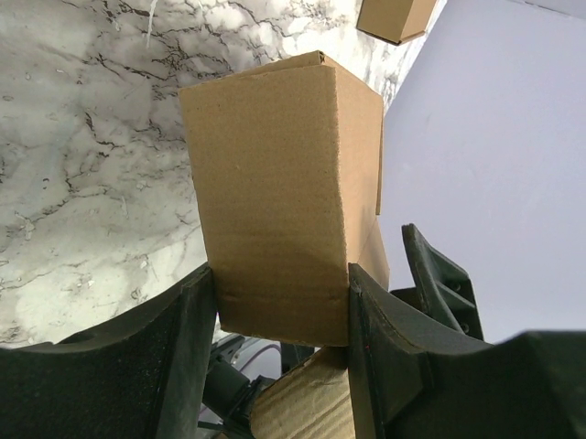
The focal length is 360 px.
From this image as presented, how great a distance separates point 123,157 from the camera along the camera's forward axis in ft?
0.671

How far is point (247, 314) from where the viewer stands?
5.22 inches

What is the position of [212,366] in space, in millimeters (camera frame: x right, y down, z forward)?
(-118, 200, 504)

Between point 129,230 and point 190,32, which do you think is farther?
point 129,230

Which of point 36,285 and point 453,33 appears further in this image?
point 453,33

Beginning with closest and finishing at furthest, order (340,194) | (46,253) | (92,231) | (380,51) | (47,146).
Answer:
(340,194) → (47,146) → (46,253) → (92,231) → (380,51)

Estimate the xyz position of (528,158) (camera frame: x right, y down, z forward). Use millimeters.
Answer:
(432, -122, 660)

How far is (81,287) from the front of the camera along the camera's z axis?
0.227 metres

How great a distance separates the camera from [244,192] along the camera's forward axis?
0.388 feet

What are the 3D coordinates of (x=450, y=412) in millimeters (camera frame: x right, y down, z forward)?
(23, 28, 53)

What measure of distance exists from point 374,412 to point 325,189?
0.204 feet

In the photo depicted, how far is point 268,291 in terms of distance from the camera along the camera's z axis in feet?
0.416

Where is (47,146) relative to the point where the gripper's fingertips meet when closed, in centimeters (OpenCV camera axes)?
(-10.8, -5.4, 1.4)

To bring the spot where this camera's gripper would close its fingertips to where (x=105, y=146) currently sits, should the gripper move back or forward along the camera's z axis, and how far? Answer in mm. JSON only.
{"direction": "forward", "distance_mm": 41}

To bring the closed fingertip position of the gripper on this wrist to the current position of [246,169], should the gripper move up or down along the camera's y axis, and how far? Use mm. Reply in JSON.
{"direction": "up", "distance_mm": 36}

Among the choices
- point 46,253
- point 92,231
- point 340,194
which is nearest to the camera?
point 340,194

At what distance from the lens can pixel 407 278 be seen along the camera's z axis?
0.719 meters

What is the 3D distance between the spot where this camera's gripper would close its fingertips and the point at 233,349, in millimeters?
501

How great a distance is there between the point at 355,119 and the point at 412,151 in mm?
622

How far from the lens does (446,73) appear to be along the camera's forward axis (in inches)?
27.77

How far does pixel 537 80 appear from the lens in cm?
65.8

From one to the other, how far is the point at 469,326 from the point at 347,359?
13.8 centimetres

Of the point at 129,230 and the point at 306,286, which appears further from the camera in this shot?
the point at 129,230

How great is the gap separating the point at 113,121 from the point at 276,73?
0.123m

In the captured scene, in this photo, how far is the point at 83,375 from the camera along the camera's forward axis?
53 millimetres

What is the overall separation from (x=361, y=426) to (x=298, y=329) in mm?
37
